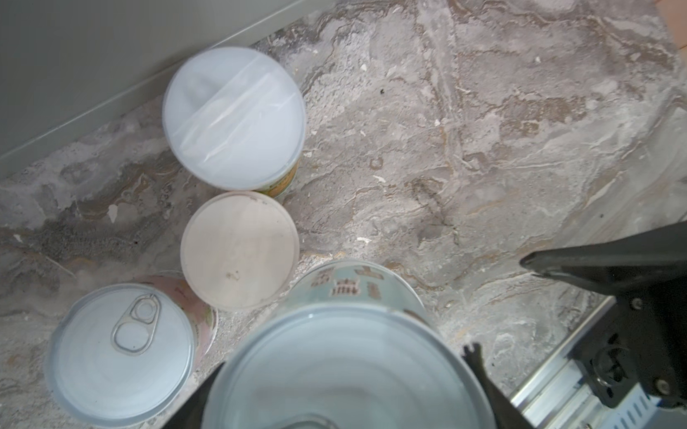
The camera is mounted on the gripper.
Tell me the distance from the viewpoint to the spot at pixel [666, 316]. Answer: 15.2 cm
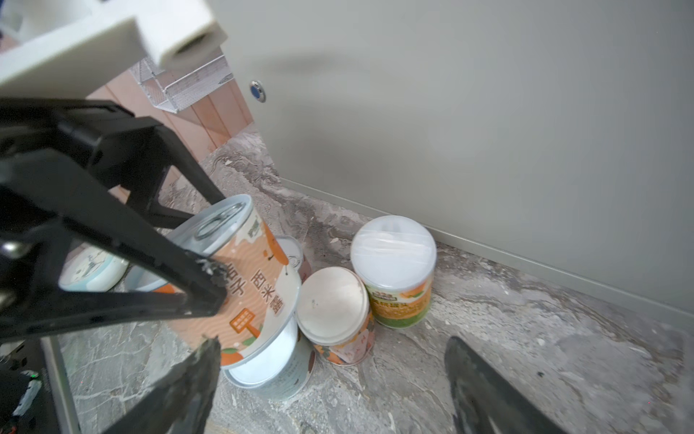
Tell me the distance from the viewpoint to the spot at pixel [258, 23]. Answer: 25.4 cm
